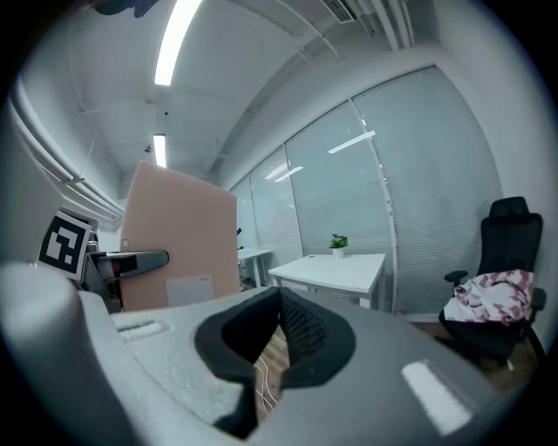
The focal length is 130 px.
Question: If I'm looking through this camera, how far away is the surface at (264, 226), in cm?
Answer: About 235.3 cm

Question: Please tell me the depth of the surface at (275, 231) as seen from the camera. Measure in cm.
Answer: About 215.6 cm

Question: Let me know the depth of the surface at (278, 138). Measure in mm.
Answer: About 1909 mm

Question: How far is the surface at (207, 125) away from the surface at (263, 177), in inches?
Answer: About 68.9 in

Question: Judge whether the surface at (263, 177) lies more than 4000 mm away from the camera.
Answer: No

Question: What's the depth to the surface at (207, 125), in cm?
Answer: About 218.1 cm

